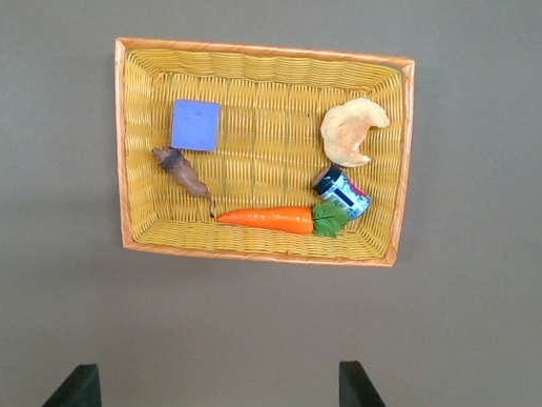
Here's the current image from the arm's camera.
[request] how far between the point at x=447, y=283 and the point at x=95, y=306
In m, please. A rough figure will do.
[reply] 0.57
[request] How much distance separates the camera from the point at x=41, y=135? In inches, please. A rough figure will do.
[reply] 23
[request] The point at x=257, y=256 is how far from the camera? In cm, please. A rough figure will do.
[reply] 58
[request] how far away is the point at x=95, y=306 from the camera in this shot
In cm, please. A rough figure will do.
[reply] 64
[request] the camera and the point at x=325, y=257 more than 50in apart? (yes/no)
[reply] No.
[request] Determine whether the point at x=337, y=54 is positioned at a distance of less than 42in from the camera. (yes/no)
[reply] Yes.
